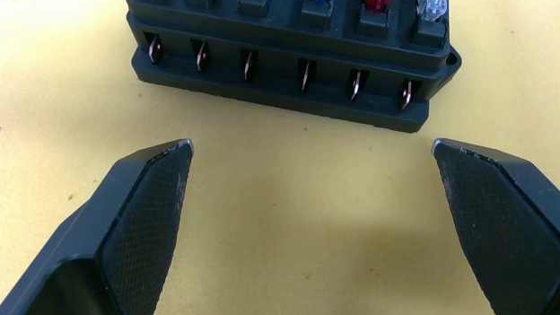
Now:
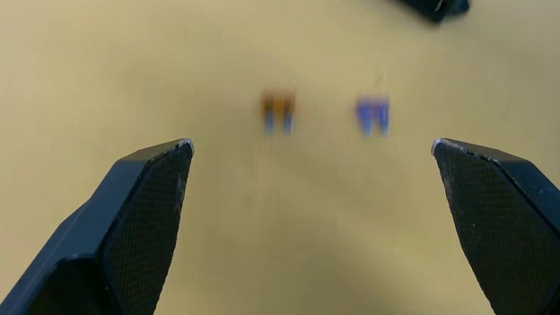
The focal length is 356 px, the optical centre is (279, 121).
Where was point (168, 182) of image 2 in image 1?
on the gripper
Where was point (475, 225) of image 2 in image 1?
on the gripper
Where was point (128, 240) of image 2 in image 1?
on the gripper
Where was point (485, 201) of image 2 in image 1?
on the gripper
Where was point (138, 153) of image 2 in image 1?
on the gripper
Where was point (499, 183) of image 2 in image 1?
on the gripper
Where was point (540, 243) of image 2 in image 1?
on the gripper
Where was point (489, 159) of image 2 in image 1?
on the gripper
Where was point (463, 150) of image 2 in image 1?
on the gripper
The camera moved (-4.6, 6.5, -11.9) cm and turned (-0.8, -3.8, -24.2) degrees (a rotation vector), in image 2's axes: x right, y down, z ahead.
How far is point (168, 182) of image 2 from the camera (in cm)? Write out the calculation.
Match in image 1: it moves with the camera, so can't triangulate
Depth: about 8.3 cm
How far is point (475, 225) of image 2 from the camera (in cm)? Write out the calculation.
Match in image 1: it moves with the camera, so can't triangulate
Depth: about 8.3 cm
